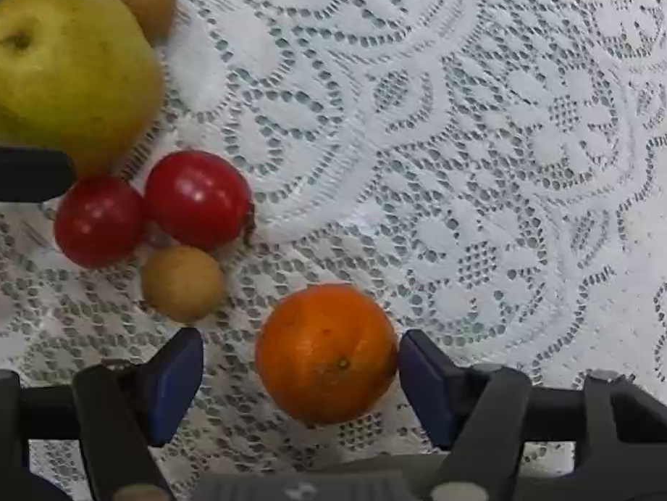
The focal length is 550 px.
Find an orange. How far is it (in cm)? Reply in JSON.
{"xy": [324, 354], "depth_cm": 13.9}
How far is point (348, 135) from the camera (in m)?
0.192
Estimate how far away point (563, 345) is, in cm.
18.9
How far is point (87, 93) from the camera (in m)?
0.131
